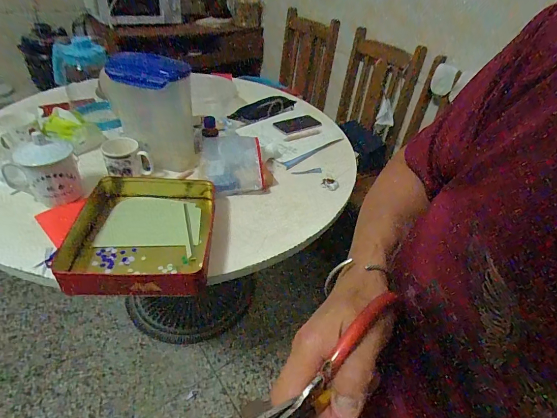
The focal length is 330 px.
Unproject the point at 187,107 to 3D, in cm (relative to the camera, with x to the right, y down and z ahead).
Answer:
(-28.1, -31.6, 102.2)

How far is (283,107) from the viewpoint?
3.690 feet

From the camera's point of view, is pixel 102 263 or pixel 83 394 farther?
pixel 83 394

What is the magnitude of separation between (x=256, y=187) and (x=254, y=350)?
0.72 metres

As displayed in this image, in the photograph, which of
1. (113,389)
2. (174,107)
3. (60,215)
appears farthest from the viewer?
(113,389)

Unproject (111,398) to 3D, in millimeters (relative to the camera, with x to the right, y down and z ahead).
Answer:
(-542, 614, 1068)

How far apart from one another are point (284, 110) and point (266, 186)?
0.42 m

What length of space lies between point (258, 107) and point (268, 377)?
0.93m

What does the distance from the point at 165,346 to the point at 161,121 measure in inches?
31.84

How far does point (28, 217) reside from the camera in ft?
2.27

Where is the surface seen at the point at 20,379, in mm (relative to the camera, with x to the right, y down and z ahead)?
(-839, 555, 1073)

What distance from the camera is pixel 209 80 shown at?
3.577ft

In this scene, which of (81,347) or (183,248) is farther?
(81,347)

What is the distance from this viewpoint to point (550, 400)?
233mm

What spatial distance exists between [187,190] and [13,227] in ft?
1.20

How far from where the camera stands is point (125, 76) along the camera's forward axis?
2.411 feet

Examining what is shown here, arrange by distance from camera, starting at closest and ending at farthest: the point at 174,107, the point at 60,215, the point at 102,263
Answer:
the point at 102,263 < the point at 60,215 < the point at 174,107

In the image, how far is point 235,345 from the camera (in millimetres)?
1232

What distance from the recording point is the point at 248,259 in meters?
0.64

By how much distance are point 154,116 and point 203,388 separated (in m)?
0.91

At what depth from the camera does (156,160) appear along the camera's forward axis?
0.83 meters

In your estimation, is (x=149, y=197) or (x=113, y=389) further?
(x=113, y=389)

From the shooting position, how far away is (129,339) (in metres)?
1.23
